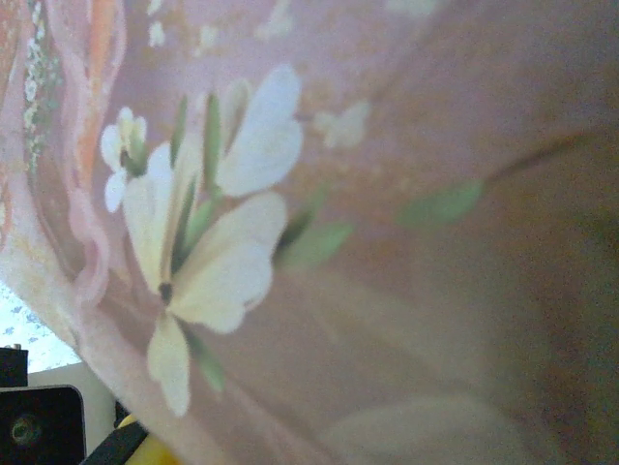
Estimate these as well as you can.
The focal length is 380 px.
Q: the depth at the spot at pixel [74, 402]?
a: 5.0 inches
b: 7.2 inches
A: a
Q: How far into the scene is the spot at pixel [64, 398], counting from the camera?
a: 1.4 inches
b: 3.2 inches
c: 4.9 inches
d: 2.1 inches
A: c
